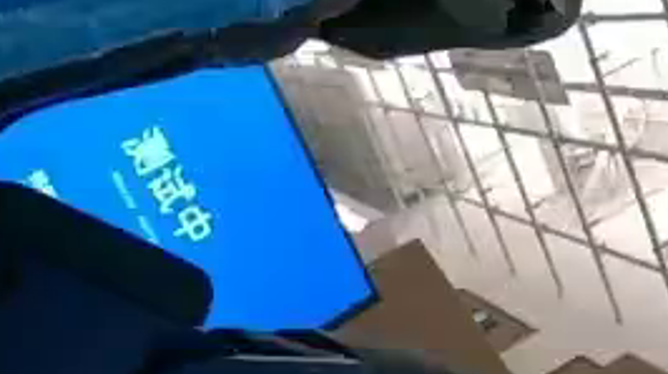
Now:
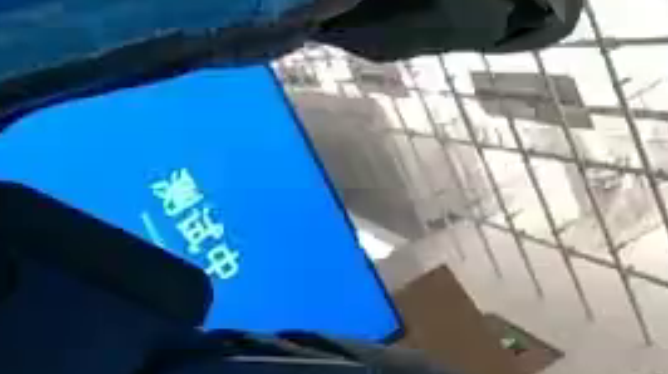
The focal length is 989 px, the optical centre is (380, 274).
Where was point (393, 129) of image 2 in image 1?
[368, 102]
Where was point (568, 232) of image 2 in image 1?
[542, 208]
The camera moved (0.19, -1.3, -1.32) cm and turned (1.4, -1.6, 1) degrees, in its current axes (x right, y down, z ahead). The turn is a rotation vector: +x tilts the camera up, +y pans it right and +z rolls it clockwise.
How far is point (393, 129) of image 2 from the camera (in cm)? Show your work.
Match in image 1: (368, 102)
Lens distortion: small
Without the rotation = (368, 102) rotated by (-1.4, 1.6, -1) degrees = (393, 127)
Shift in y = 127 - 129 = -2 px, too small to triangulate
Estimated depth ≈ 560.1 cm
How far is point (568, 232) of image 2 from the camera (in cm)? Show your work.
Match in image 1: (542, 208)
Lens distortion: small
Without the rotation = (542, 208) rotated by (-1.4, 1.6, -1) degrees = (569, 229)
Shift in y = 229 - 232 = -3 px, too small to triangulate
Estimated depth ≈ 491.1 cm
